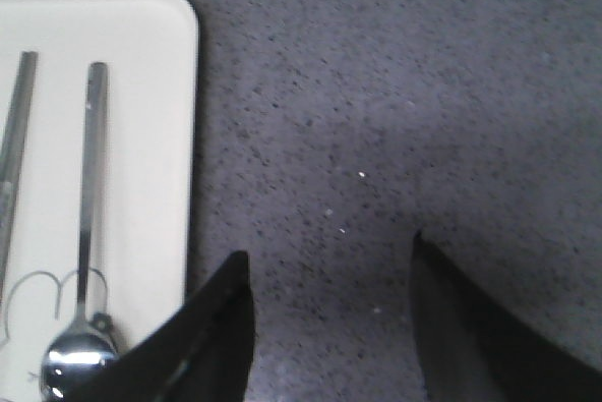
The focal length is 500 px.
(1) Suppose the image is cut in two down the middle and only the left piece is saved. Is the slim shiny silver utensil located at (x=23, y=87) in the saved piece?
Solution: Yes
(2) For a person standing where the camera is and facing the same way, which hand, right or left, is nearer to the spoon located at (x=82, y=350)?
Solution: Left
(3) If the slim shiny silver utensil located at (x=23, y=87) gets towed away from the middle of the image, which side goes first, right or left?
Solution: Left
